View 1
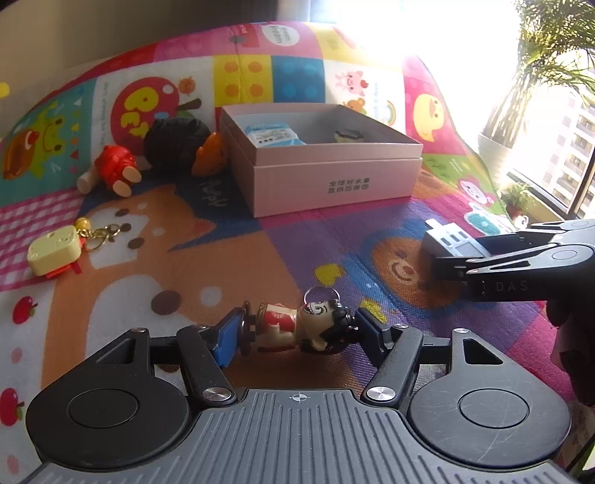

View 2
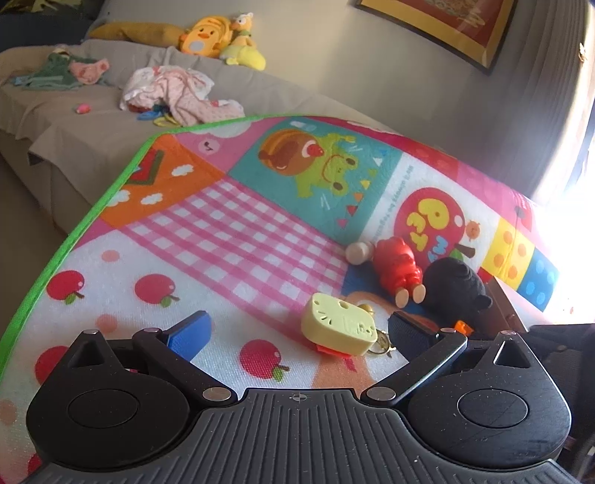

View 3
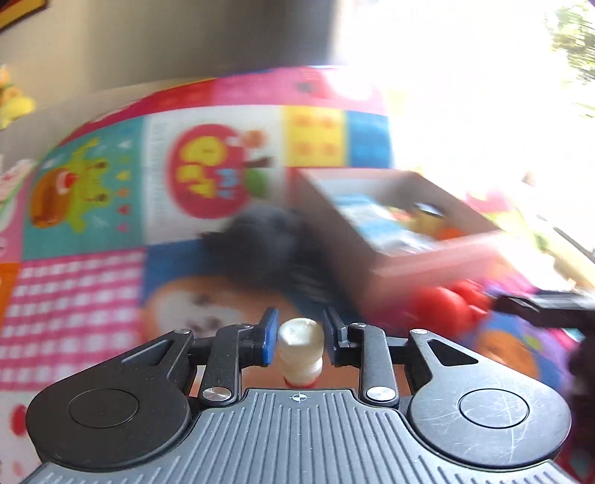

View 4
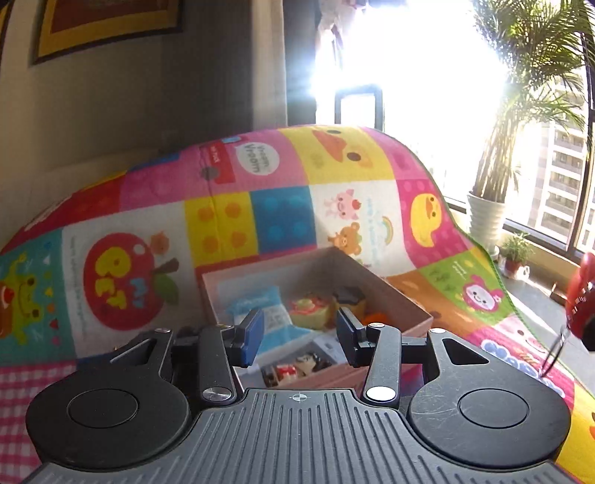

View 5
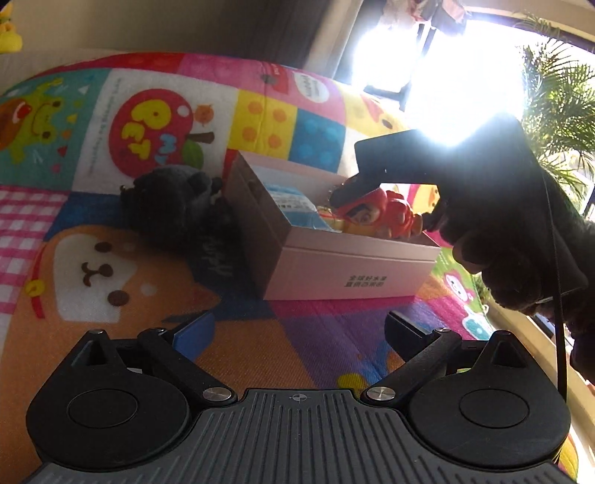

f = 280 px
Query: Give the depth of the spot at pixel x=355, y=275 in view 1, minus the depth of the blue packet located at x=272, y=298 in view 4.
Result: -4.8 in
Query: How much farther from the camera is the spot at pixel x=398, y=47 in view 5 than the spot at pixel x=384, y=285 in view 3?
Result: 67.1 in
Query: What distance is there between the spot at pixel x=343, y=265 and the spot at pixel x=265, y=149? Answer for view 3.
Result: 8.0 in
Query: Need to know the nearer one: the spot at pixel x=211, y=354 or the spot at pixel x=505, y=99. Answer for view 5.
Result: the spot at pixel x=211, y=354
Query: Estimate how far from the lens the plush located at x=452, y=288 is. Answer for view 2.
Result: 11.1 in
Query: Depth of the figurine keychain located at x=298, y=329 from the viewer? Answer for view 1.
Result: 5.1 in
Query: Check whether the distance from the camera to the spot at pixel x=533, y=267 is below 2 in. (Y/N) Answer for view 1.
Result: N
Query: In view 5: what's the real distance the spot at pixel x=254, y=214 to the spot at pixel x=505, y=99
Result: 96.6 in
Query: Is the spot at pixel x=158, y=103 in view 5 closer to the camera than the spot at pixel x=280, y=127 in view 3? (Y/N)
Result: Y
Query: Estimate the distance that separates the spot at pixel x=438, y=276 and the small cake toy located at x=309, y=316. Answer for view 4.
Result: 12.8 in
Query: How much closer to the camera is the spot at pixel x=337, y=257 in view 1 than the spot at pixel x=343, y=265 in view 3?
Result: 1.7 in
